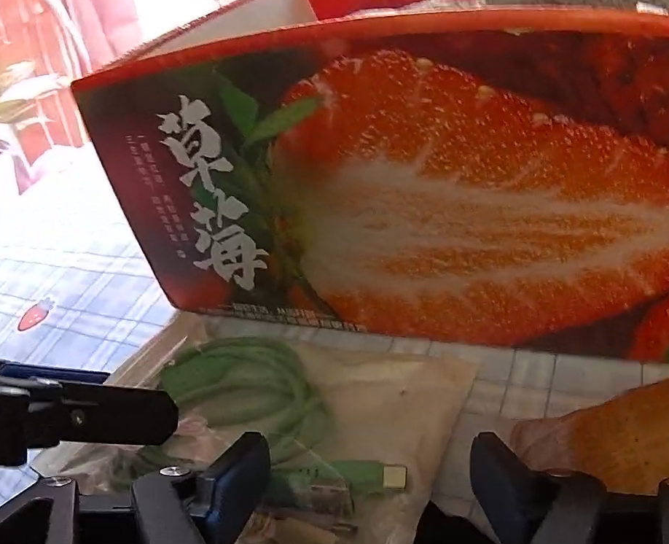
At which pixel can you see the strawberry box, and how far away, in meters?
(502, 190), 0.159 meters

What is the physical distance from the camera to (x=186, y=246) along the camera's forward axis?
9.30 inches

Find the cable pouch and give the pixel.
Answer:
(337, 416)

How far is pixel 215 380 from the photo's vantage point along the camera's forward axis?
0.216m

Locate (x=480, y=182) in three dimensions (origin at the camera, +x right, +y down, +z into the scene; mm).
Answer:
(44, -28, 161)

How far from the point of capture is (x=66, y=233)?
1.295 ft

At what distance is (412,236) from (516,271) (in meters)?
0.037

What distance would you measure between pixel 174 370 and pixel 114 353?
58 mm

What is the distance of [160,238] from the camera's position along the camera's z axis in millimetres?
240

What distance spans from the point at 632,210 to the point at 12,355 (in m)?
0.324

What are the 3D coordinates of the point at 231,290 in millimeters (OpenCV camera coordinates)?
(-47, 8, 244)

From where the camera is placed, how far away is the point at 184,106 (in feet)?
0.607

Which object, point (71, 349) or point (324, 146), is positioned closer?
point (324, 146)

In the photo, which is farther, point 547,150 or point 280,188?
point 280,188

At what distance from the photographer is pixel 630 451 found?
12.0 cm

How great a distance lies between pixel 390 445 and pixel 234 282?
10.2cm

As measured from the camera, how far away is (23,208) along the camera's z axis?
1.562 feet

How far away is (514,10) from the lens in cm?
12.5

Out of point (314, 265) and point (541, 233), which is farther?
point (314, 265)
